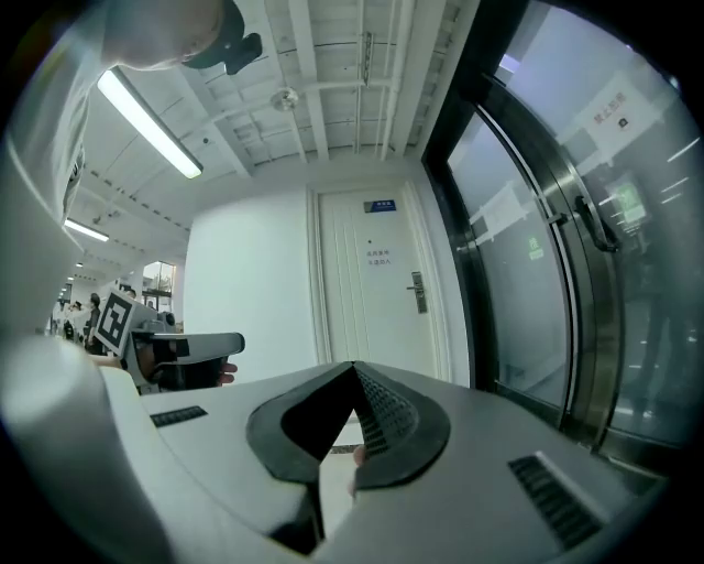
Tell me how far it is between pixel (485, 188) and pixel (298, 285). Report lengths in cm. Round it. 158 cm
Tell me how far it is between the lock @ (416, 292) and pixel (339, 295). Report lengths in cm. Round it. 62 cm
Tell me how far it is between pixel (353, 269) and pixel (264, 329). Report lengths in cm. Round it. 87 cm
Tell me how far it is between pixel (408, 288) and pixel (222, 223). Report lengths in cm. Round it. 187 cm
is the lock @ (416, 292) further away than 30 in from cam Yep
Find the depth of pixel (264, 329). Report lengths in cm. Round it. 120 cm
